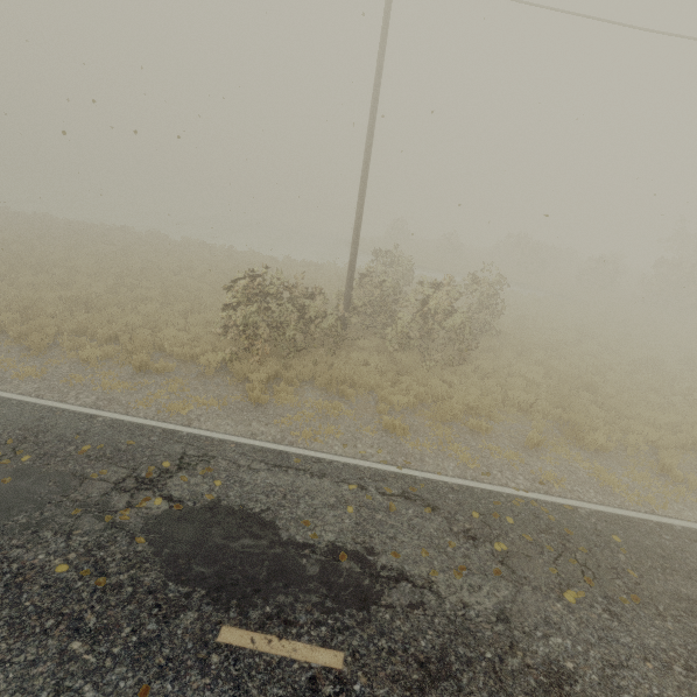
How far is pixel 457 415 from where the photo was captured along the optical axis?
9.87m

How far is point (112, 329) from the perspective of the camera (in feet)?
38.4

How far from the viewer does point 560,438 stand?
31.7 ft

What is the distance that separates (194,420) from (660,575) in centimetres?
915

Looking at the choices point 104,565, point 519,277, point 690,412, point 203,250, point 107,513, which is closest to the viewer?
point 104,565

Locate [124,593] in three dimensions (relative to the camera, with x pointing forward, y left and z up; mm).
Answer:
(4635, 2854, -3122)

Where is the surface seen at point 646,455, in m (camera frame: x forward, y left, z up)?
(9.14, -7.29, -2.62)

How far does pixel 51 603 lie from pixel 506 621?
19.0 feet

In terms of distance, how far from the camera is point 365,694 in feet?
13.2

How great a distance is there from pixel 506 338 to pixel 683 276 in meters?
17.7

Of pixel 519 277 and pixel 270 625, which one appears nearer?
pixel 270 625

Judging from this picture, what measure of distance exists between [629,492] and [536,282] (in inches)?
983

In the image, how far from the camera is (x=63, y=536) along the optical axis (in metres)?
5.22

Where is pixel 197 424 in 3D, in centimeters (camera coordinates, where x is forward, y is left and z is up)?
(827, 338, -171)

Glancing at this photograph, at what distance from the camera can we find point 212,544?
5419 millimetres

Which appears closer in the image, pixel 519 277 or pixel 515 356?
pixel 515 356

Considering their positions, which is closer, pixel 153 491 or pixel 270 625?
pixel 270 625

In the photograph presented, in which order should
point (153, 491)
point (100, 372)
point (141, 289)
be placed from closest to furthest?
point (153, 491) < point (100, 372) < point (141, 289)

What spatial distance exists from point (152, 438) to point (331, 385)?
15.1 feet

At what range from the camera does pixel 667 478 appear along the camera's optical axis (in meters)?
8.79

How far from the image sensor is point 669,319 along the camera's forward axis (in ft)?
76.2

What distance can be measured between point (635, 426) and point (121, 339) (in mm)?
15064

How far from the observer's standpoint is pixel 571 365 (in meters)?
14.5
